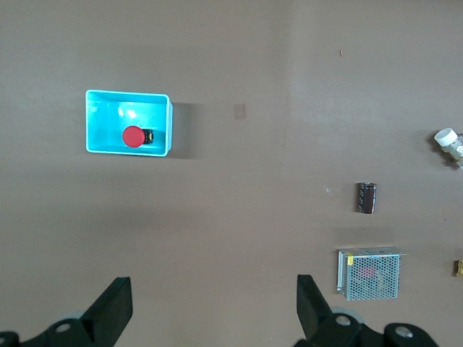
**Question:** In the picture from the camera on the wrist, what's the up/down difference between the red button and the gripper's direction line? No need to be exact.
**Answer:** 4 in up

**Question:** By how much should the gripper move forward to bring its tips level with the red button? No need to be exact.
**Answer:** 13 in

**Question:** How far is the red button displaced sideways from the gripper fingers? No need to be exact.
**Answer:** 7 in left

